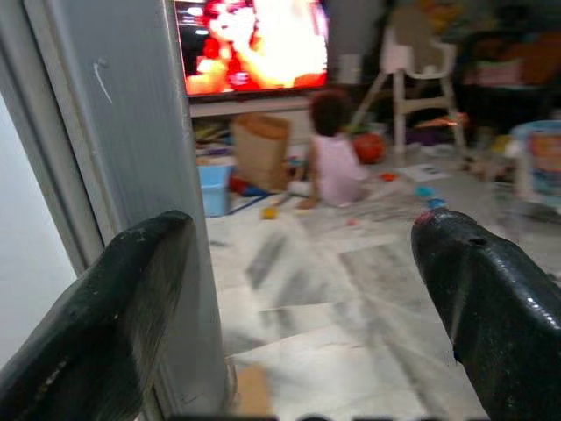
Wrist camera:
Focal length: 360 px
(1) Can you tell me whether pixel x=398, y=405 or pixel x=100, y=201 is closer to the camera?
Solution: pixel x=100, y=201
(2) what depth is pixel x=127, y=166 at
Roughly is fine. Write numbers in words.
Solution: nine centimetres
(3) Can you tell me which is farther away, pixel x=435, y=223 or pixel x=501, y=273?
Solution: pixel x=435, y=223
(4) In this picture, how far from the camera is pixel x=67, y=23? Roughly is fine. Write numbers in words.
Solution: seven centimetres
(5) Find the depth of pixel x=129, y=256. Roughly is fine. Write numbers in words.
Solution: seven centimetres
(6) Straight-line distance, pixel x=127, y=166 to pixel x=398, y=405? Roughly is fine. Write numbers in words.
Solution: ninety-eight centimetres
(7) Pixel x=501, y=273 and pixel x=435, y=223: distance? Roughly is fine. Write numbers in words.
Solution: three centimetres
